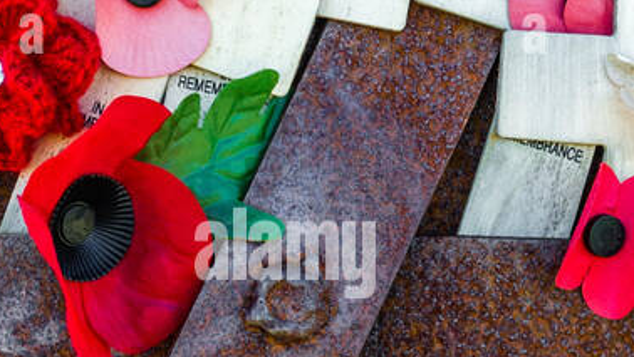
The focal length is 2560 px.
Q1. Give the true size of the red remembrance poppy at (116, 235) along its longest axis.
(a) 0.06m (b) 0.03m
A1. a

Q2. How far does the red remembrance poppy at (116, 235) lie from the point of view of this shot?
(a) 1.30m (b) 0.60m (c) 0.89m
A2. b

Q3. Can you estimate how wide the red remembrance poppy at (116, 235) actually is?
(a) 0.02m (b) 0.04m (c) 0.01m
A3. b

